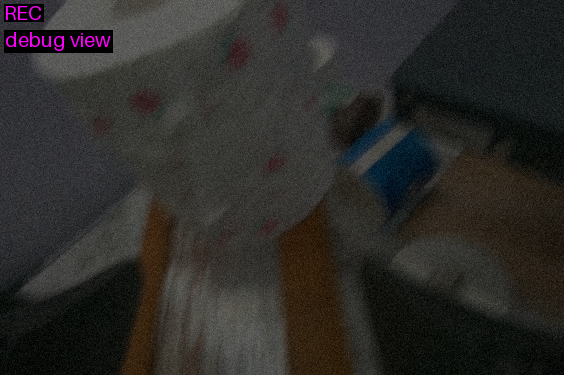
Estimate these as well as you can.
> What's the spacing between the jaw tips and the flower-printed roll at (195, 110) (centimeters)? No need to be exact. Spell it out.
six centimetres
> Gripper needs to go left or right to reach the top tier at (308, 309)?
right
